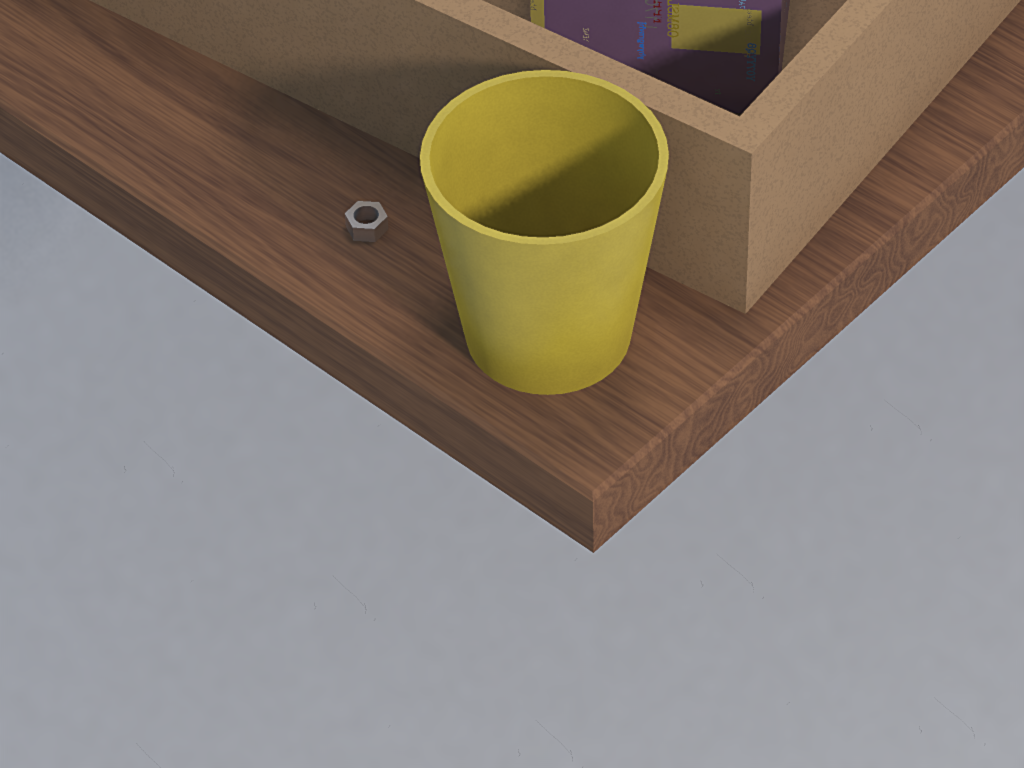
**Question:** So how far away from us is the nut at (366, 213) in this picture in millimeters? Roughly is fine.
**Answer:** 1188 millimeters

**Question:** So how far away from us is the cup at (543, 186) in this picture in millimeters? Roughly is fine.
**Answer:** 1143 millimeters

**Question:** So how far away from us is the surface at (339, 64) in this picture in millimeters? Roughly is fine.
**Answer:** 1202 millimeters

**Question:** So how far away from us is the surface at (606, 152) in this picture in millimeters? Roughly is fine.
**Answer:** 1125 millimeters

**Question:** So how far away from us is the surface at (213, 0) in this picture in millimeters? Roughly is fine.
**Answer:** 1222 millimeters

